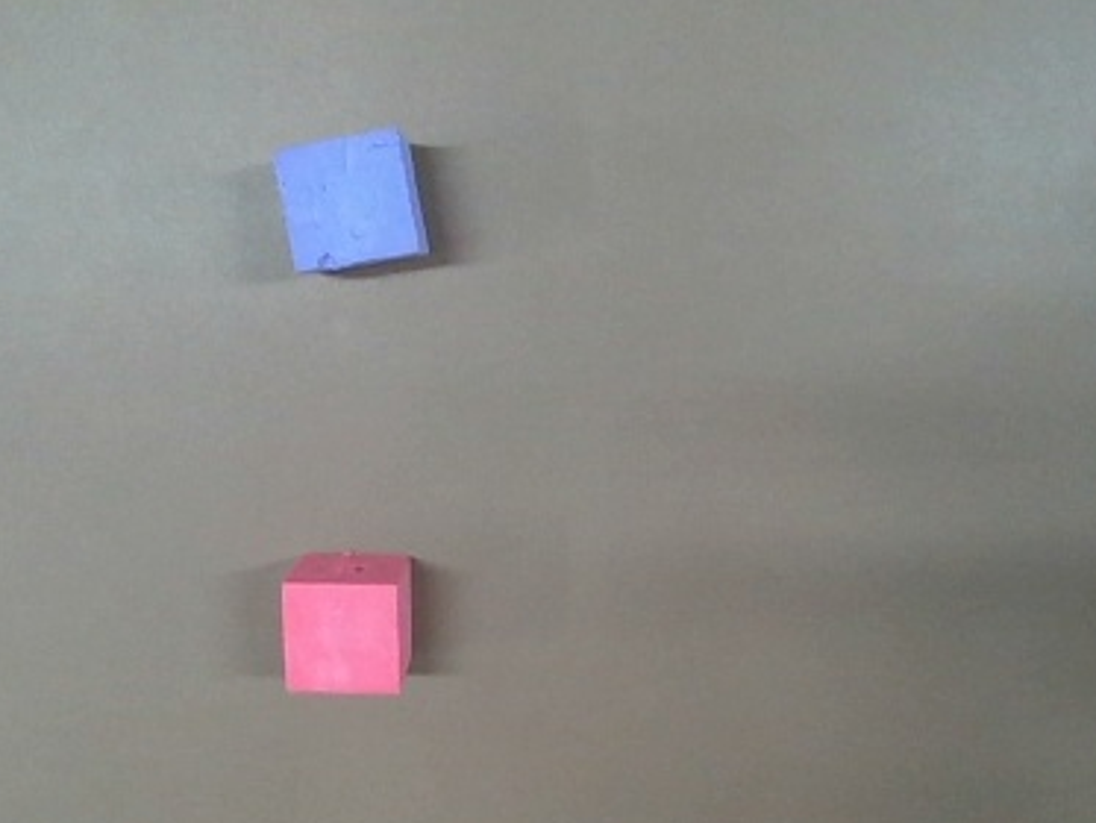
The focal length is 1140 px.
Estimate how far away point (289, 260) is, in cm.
60.2
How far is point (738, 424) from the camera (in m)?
0.612
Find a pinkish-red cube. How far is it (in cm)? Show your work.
Position in the image: (345, 624)
Edge pixels: (346, 554), (346, 695)
Size in the image = 695 - 554 = 141 px
True size ≈ 7.5 cm
Distance = focal length · true size / size in the image = 1140 · 7.5 / 141 = 60.6 cm
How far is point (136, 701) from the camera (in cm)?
65.4
